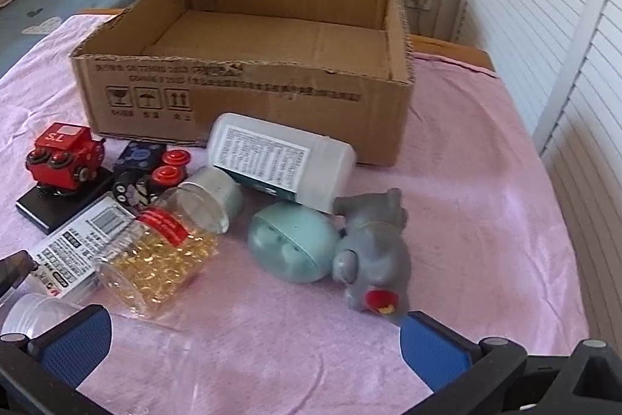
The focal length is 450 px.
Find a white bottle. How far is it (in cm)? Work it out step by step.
Pixel: (297, 165)
Opposite edges: (210, 136), (347, 181)
Size in pixels = √((347 − 210)² + (181 − 136)²) = 144 px
Actual size ≈ 8.7 cm
Depth = focal length × actual size / size in pixels = 450 × 8.7 / 144 = 27.2 cm
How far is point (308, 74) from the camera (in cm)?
28.4
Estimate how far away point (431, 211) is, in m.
0.30
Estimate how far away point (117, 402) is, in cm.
21.1
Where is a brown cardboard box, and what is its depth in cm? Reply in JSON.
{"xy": [310, 51], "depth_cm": 43.1}
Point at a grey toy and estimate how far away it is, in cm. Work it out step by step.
Pixel: (371, 261)
Opposite edges: (336, 252), (408, 252)
Size in pixels = 408 − 336 = 72 px
Actual size ≈ 3.8 cm
Depth = focal length × actual size / size in pixels = 450 × 3.8 / 72 = 23.8 cm
